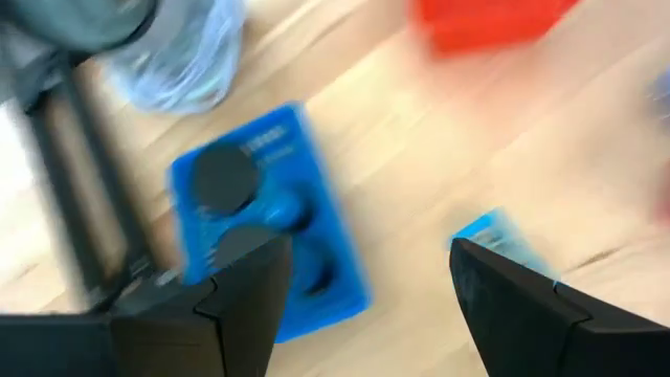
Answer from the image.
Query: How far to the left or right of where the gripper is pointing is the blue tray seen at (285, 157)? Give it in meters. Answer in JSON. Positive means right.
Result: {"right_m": -0.05}
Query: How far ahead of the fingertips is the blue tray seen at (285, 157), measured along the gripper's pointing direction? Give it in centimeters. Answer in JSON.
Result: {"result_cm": 15}
